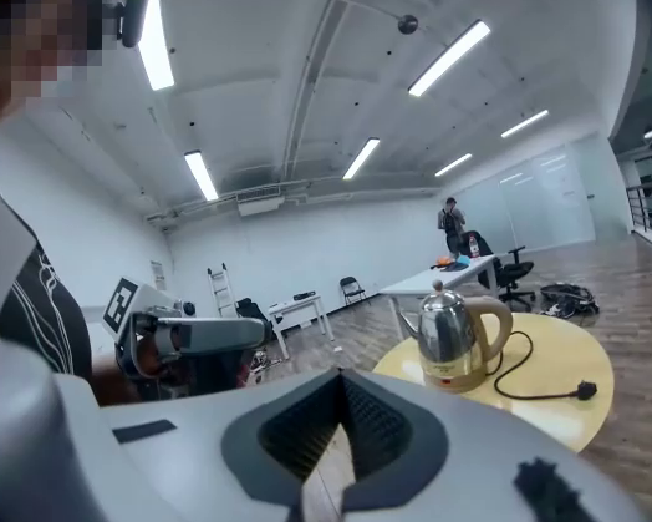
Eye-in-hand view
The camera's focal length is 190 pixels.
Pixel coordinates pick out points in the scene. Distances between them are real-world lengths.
**Question:** How far is the spot at pixel (436, 130) from the spot at pixel (169, 279)? Roughly is fine.
**Answer:** They're about 7.4 m apart.

**Question:** Estimate the distance between the camera and the spot at pixel (299, 277). Roughly is fine.
**Answer:** Somewhere near 4.5 m.

**Question:** Camera distance of the spot at pixel (349, 156)? Roughly is fine.
**Answer:** Approximately 4.5 m.

**Question:** Report the depth value at the spot at pixel (300, 112). Roughly is fine.
**Answer:** Roughly 2.5 m from the viewpoint.

**Question:** How far back from the spot at pixel (242, 140) is the spot at pixel (436, 130) along the optical axis? Roughly is fine.
**Answer:** Roughly 1.1 m.

